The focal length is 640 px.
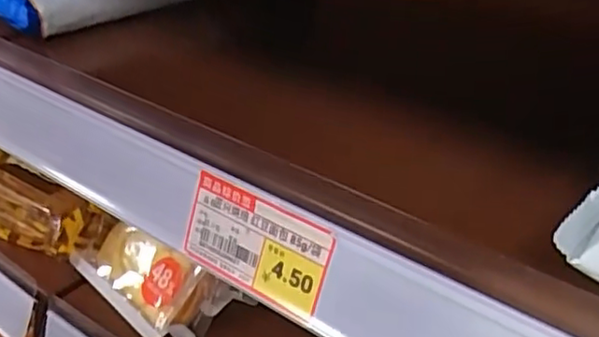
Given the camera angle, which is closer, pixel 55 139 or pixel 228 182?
pixel 228 182

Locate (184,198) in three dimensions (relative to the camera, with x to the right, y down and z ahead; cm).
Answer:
(-4.9, 1.3, 27.7)

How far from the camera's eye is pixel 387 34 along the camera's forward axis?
62.4cm

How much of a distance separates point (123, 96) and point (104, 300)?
0.690 ft

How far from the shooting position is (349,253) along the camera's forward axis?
23.4 centimetres

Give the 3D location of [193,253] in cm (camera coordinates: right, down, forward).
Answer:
(-4.5, 3.6, 27.6)

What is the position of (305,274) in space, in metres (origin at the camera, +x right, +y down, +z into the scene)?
(0.002, 0.041, 0.246)

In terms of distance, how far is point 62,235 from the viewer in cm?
45.9

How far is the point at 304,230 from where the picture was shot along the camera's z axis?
245 millimetres

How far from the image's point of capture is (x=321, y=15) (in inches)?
25.53

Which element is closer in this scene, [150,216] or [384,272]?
[384,272]

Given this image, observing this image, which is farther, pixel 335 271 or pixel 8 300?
pixel 8 300

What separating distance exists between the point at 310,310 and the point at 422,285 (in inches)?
1.84

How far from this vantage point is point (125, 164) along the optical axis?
0.296 m

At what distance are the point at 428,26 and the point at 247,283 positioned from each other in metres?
0.392

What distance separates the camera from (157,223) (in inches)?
11.25

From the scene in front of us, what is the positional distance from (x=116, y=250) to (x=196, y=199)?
0.226m

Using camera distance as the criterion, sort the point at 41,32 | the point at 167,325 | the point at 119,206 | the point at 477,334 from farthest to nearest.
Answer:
the point at 167,325 > the point at 41,32 > the point at 119,206 > the point at 477,334

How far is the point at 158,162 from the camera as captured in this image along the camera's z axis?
285 millimetres

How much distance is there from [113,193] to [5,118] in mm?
92

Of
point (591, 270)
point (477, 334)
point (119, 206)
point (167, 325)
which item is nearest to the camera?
point (591, 270)

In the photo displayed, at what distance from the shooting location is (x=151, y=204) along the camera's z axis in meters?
0.287
